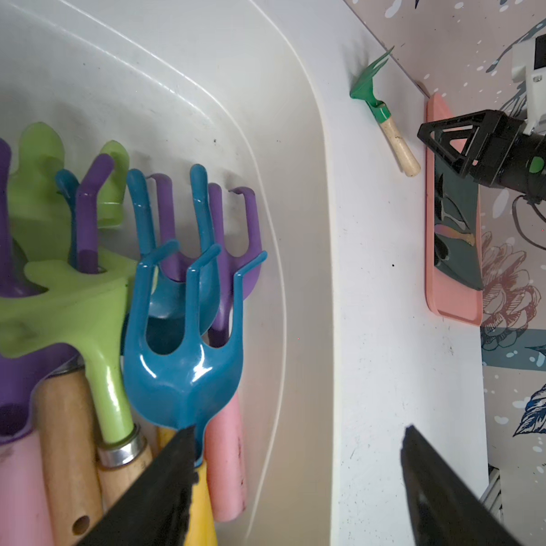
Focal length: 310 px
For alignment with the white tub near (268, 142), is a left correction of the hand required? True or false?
True.
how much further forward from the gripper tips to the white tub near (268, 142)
Looks like 17.3 cm.
